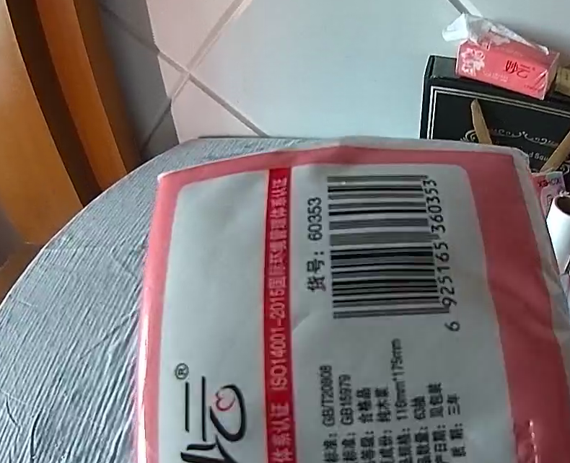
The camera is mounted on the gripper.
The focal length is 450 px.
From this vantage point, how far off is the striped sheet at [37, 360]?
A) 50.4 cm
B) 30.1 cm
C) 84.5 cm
A) 50.4 cm
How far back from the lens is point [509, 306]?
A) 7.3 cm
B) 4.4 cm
A) 7.3 cm
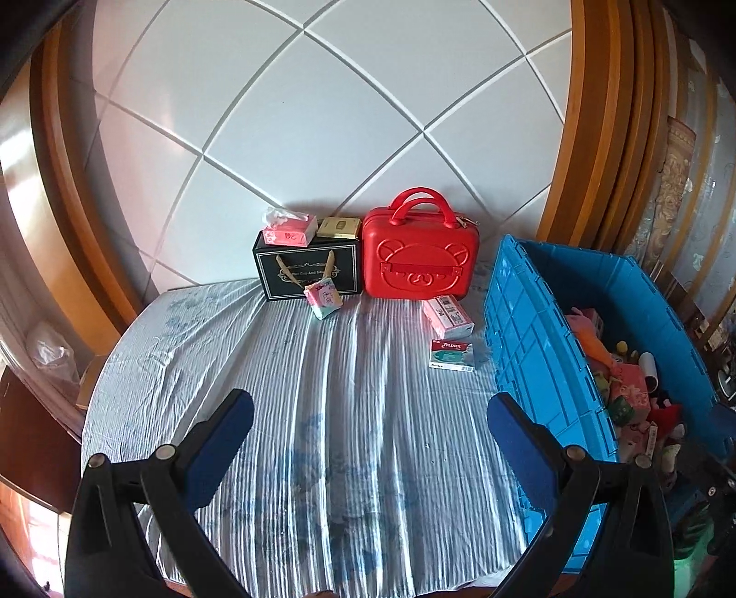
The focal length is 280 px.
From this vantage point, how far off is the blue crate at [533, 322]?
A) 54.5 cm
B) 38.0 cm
B) 38.0 cm
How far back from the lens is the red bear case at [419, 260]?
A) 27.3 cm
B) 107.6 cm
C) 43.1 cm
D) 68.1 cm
D) 68.1 cm
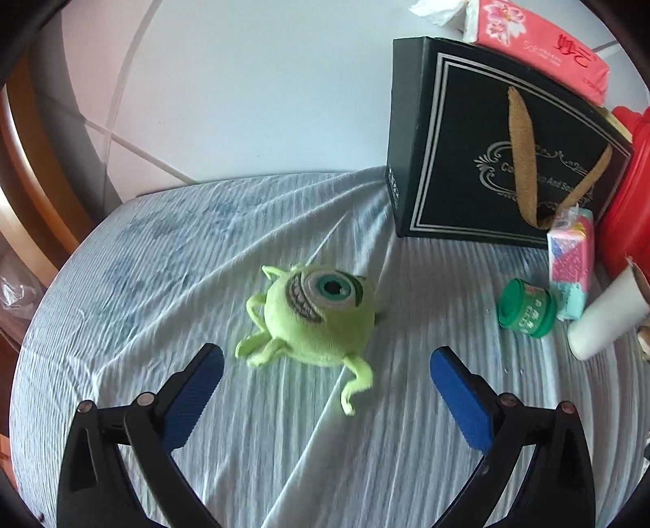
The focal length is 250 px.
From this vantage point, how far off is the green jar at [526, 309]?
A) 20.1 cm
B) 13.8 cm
B) 13.8 cm
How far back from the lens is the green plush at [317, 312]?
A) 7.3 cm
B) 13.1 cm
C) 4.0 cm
B) 13.1 cm
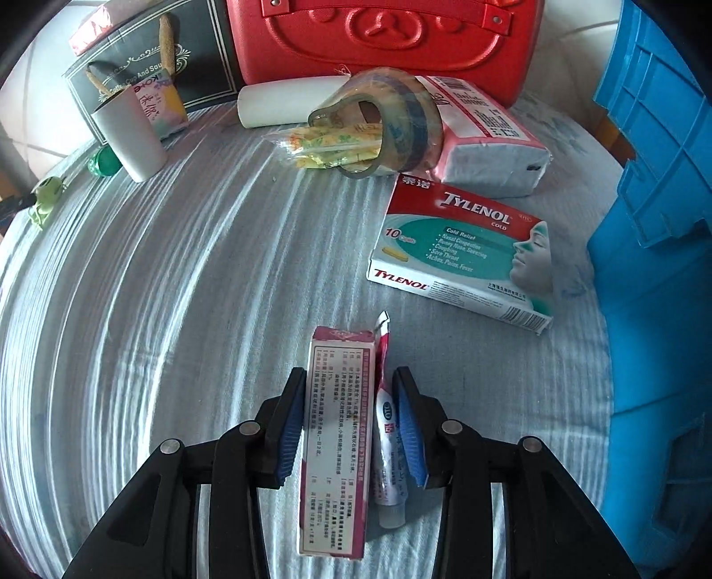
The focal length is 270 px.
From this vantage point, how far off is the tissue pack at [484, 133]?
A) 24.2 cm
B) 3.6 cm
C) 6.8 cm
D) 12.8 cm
D) 12.8 cm
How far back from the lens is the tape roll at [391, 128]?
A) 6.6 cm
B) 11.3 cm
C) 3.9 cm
B) 11.3 cm
